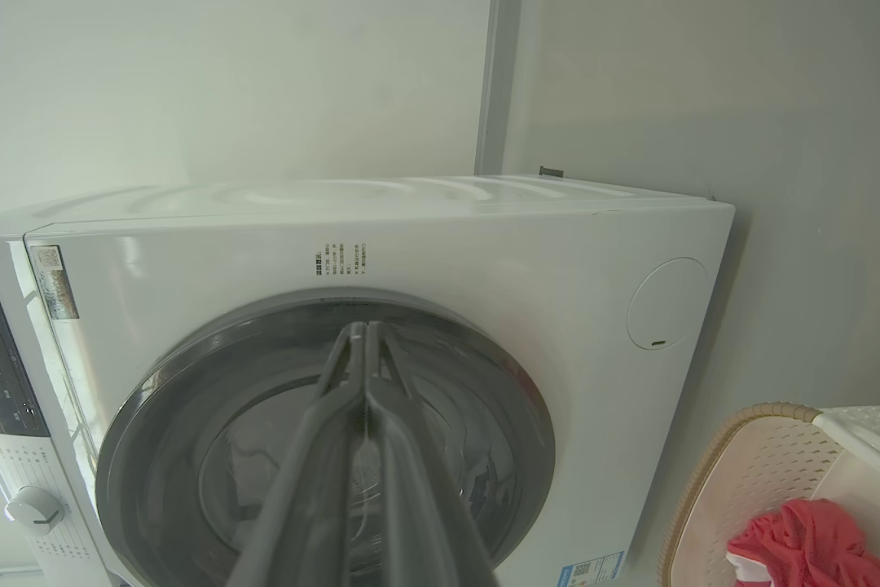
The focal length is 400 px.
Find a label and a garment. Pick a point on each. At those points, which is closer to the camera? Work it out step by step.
Label: pixel (340, 259), depth ~ 38.6 cm
Garment: pixel (800, 540), depth ~ 33.8 cm
Comparison: 33.8 < 38.6
Closer: garment
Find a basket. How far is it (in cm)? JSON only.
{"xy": [789, 451], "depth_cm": 33.3}
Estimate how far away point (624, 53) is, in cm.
61.9
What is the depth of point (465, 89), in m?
0.92
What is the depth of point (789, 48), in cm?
38.5
